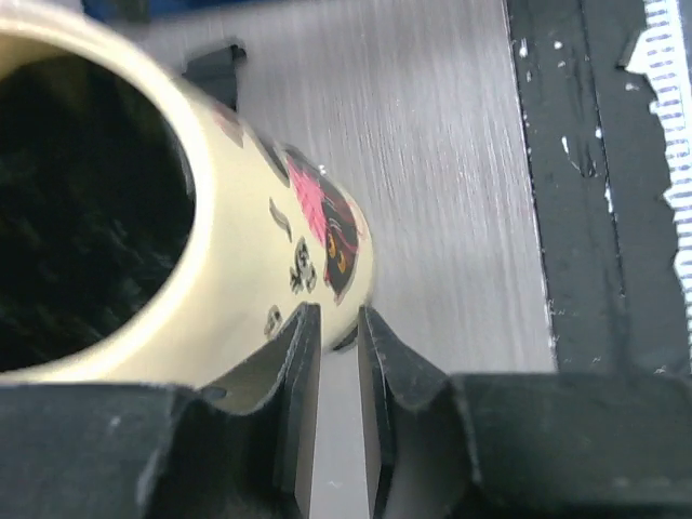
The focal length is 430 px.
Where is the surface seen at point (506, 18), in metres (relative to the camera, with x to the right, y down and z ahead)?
(0.144, -0.220, 0.380)

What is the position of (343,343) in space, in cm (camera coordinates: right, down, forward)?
(-0.4, 7.7, 40.4)

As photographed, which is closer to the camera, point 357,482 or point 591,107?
point 591,107

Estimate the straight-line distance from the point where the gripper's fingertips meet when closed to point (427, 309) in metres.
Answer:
0.260

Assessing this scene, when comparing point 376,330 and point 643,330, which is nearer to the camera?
point 376,330

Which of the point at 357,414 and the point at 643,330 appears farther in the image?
the point at 357,414

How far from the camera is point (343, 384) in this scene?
0.416m

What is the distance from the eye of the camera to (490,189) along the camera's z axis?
1.255ft

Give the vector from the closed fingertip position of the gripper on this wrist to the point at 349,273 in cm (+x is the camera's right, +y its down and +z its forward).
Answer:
(0.5, -1.0, 16.5)

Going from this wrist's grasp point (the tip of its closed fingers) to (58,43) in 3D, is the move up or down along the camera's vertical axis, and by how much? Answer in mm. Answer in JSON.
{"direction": "up", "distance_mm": 111}

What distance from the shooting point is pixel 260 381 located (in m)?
0.080

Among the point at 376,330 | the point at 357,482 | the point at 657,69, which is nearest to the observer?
the point at 376,330

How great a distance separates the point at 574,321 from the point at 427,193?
0.171 m

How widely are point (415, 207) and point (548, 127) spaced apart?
134mm

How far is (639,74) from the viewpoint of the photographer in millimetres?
350

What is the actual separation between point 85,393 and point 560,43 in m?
0.441

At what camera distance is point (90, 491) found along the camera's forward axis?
0.095 ft

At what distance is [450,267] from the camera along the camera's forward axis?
15.39 inches

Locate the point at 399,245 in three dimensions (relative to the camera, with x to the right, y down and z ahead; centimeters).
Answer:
(5.0, -1.5, 40.3)

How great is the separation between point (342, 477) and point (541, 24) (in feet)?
1.508

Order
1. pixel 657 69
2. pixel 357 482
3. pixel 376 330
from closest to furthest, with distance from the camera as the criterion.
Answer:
pixel 376 330, pixel 657 69, pixel 357 482

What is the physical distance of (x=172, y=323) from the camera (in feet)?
0.482

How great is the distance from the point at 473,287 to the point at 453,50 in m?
0.220

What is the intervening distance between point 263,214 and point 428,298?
234 mm

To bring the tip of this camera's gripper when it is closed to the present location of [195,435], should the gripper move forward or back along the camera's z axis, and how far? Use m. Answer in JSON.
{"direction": "back", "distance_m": 0.114}

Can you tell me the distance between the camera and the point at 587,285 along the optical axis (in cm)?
36.0

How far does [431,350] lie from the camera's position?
0.395 metres
